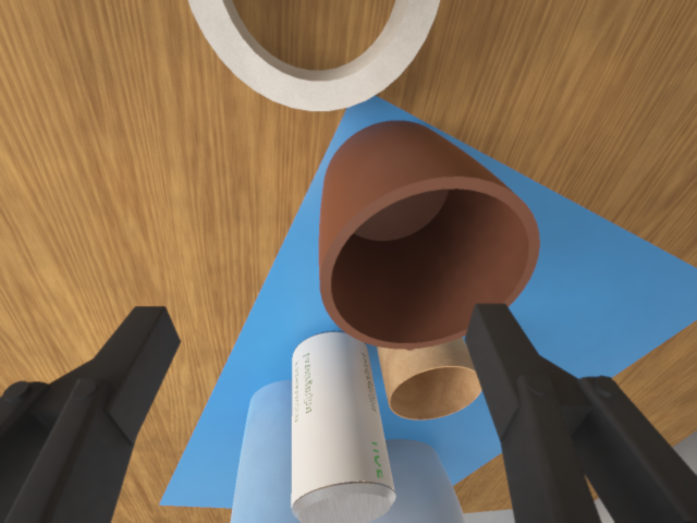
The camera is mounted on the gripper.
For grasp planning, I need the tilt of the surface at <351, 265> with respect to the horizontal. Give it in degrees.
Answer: Around 85 degrees.
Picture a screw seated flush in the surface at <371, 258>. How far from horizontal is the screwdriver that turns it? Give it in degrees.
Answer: Around 6 degrees.
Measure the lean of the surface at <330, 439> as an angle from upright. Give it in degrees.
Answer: Around 0 degrees.
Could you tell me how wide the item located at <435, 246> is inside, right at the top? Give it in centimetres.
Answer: Around 8.7cm.
